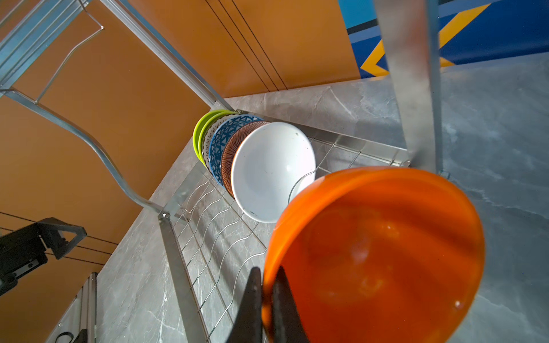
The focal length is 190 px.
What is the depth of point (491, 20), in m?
0.232
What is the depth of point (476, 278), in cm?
9.3
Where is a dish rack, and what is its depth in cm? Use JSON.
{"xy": [216, 243], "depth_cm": 36.9}
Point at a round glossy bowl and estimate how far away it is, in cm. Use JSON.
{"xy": [376, 244], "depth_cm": 13.3}
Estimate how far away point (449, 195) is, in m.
0.088
